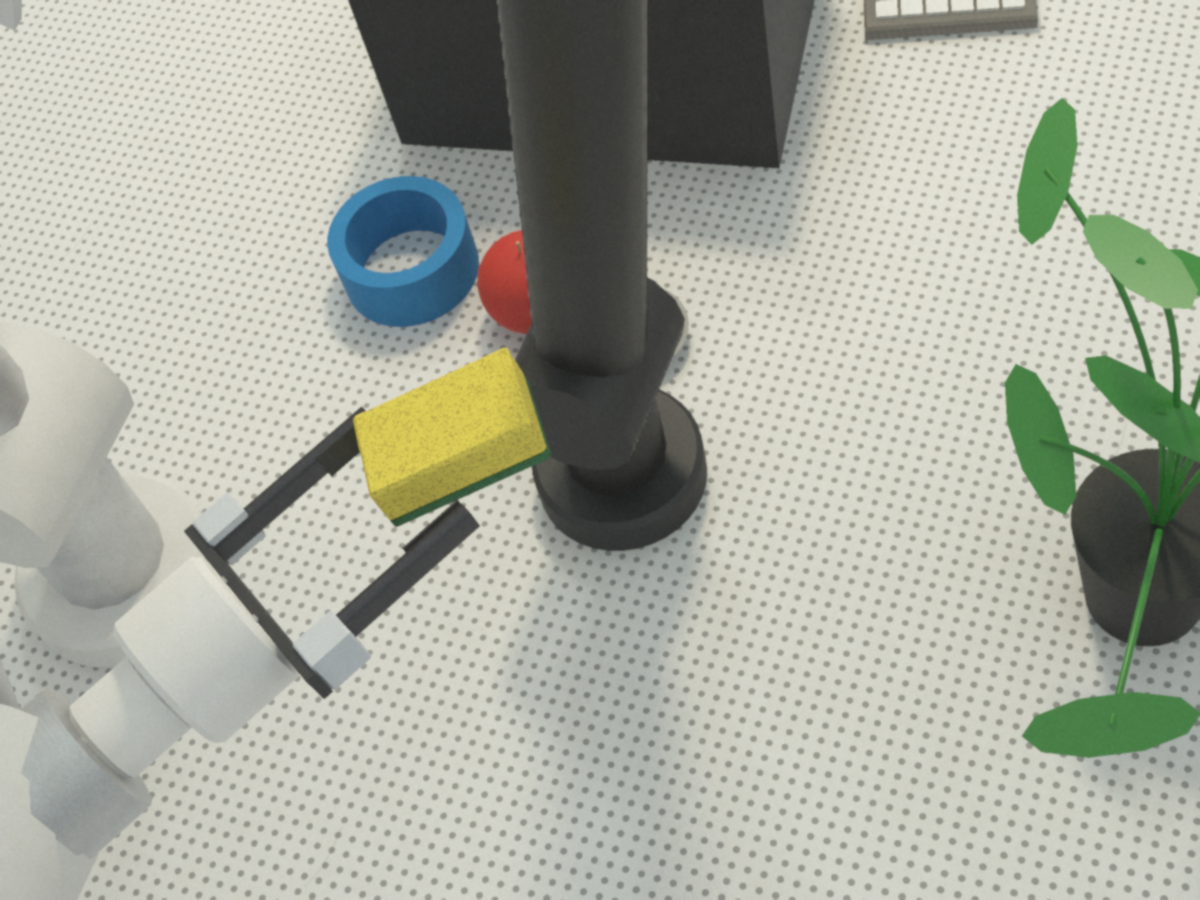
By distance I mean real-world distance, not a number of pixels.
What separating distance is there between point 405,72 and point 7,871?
69.1 centimetres

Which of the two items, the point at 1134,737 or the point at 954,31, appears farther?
the point at 954,31

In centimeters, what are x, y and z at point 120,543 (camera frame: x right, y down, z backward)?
(-30.4, 5.9, -108.4)

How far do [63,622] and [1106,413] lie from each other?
2.283 ft

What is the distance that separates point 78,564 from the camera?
1.07m

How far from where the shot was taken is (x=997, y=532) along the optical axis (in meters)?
1.09

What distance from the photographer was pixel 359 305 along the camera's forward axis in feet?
4.09

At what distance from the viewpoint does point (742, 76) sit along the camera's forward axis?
1.20 metres

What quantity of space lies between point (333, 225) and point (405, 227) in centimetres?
6.5

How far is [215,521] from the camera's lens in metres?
0.88

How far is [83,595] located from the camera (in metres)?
1.10

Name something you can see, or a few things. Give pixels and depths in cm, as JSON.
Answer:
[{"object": "sponge", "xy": [450, 438], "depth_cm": 85.2}]

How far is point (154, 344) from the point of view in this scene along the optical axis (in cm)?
127.6

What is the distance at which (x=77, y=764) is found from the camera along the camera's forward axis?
799 mm

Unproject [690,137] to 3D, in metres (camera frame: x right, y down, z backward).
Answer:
(0.067, -0.231, -1.264)

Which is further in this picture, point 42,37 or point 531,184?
point 42,37

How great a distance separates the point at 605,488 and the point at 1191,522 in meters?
0.36

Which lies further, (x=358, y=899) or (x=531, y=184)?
(x=358, y=899)
